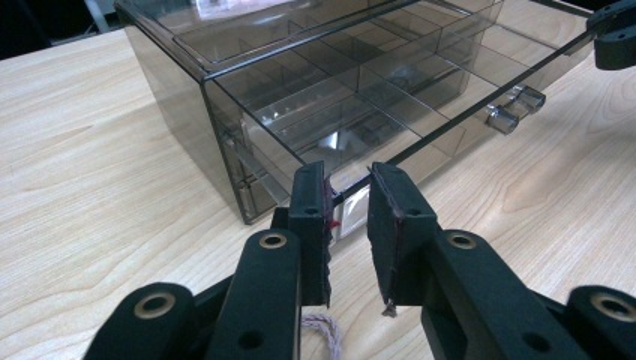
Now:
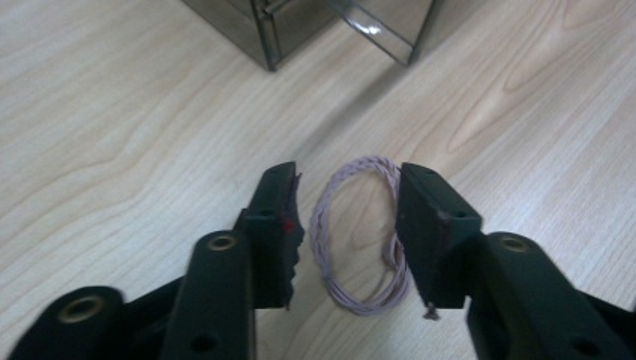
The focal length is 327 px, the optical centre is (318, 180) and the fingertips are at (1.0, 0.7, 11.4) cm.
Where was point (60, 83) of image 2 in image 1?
[76, 214]
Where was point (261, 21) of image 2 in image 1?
[238, 188]
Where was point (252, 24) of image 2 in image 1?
[231, 189]
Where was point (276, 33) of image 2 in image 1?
[253, 196]
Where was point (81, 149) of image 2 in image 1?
[69, 274]
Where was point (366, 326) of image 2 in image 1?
out of view
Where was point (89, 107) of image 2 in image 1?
[90, 237]
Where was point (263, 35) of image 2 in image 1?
[239, 198]
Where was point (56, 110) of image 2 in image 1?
[63, 236]
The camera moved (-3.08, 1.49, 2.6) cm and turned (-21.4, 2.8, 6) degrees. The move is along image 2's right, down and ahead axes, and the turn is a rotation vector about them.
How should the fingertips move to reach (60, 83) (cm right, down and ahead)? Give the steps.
Match in image 1: (76, 214)
Lens distortion: small
Without the rotation = (76, 214) rotated by (21.4, -2.8, -6) degrees = (44, 117)
Shift in y = 117 - 83 = 34 px
Pixels from centre = 117 - 180 = -63 px
Depth = (focal length · move down - pixels from centre · move ahead) / shift = (327 · 1.49 - (-63) · 2.6) / 34 = (487.23 - (-163.8)) / 34 = 651.03 / 34 = 19.1 cm
Right of the camera ≈ -15.2 cm
Down from the camera ≈ -5.8 cm
Offset = (right, down, depth) - fingertips = (-15.2, -5.8, 19.1) - (1.0, 0.7, 11.4) = (-16.2, -6.5, 7.7) cm
Would closing now pinch that exact spot? no
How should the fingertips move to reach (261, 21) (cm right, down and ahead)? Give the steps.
Match in image 1: (238, 188)
Lens distortion: small
Without the rotation = (238, 188) rotated by (21.4, -2.8, -6) degrees = (210, 71)
Shift in x = 210 - 261 = -51 px
Pixels from centre = 210 - 318 = -108 px
Depth = (focal length · move right - pixels from centre · move ahead) / shift = (327 · (-3.08) - (-108) · 2.6) / (-51) = (-1007.16 - (-280.8)) / (-51) = -726.36 / (-51) = 14.2 cm
Right of the camera = (x - centre x) · depth / focal length = (261 - 318) · 14.2 / 327 = -2.5 cm
Down from the camera = (y - centre y) · depth / focal length = (21 - 180) · 14.2 / 327 = -6.9 cm
Offset = (right, down, depth) - fingertips = (-2.5, -6.9, 14.2) - (1.0, 0.7, 11.4) = (-3.5, -7.6, 2.8) cm
Would closing now pinch that exact spot? no
